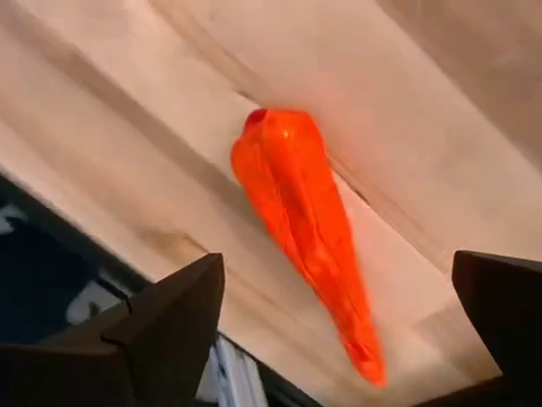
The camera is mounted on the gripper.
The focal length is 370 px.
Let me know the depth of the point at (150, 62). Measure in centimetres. Roughly 14.1 cm
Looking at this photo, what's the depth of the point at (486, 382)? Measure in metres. Roughly 0.171 m
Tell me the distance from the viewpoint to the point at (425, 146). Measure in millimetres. Roughly 120 mm
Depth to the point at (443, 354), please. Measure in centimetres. Roughly 17.2 cm
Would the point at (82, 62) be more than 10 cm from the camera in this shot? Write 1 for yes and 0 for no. 1
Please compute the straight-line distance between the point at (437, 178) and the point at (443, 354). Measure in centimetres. Roughly 10.0 cm
